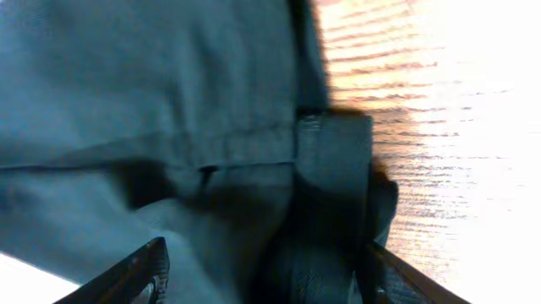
Give the 3D distance separating point 288,14 and point 506,89.
Options: 0.032 m | 0.062 m
=> 0.062 m
Give the 3D distance separating point 346,187 and point 352,195.
=> 0.003 m.
Give the 3D distance separating point 183,59 and point 273,154.
Options: 0.046 m | 0.091 m | 0.065 m
=> 0.046 m
the depth at point 346,187?
Options: 0.393 m | 0.090 m | 0.188 m
=> 0.090 m
What's the range from the camera to point 273,154?
Options: 0.098 m | 0.319 m | 0.177 m
=> 0.098 m
camera to point 352,195 distance pls
Options: 0.052 m | 0.090 m
=> 0.090 m
What distance is point 288,14 from the camera at?
Options: 0.028 m | 0.079 m | 0.040 m | 0.056 m
=> 0.079 m
Say the depth of point 183,59.
Options: 0.210 m | 0.096 m
=> 0.096 m
